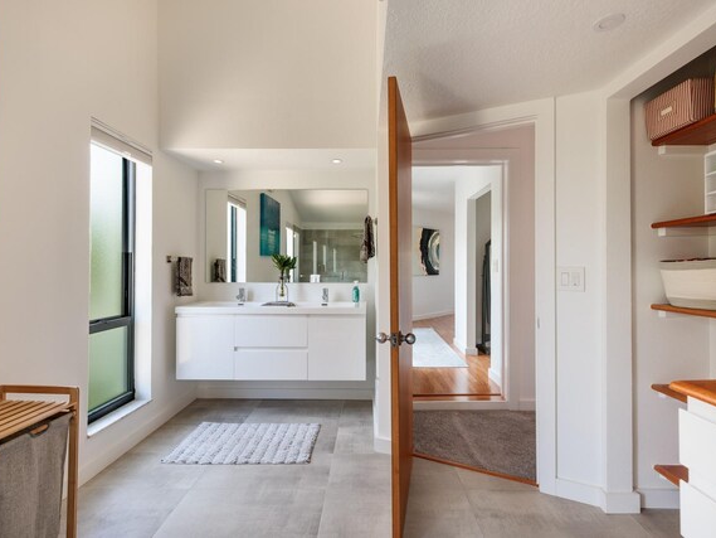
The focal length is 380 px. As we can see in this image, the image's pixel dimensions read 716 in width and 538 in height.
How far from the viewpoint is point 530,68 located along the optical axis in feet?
5.46

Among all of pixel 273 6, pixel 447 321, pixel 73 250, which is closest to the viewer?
pixel 73 250

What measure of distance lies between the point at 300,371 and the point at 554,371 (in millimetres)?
1814

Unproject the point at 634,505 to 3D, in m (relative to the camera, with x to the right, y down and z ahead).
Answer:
(1.33, 1.13, 1.76)

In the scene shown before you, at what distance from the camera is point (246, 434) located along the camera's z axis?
2.70m

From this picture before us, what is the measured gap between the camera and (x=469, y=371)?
163 inches

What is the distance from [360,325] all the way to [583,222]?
170 cm

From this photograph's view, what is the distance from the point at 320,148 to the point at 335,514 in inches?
91.1

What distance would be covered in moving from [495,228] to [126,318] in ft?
10.8

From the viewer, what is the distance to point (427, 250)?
26.4ft

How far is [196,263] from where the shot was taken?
3416mm

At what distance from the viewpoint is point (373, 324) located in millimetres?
3341

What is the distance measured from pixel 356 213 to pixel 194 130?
1.45 meters

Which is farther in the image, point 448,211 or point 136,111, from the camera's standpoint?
point 448,211

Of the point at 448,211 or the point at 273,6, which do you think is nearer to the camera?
the point at 273,6

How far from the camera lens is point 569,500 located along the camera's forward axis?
1875 mm

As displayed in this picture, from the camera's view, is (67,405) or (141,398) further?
(141,398)

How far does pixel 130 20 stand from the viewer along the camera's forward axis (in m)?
2.51

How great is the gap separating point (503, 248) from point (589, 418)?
174 cm

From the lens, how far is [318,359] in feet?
9.65

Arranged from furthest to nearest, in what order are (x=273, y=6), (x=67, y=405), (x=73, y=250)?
(x=273, y=6)
(x=73, y=250)
(x=67, y=405)

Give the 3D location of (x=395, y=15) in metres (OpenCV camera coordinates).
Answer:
(0.14, -0.94, 1.39)

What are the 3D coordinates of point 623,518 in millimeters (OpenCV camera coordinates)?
(1249, 1170, 1727)
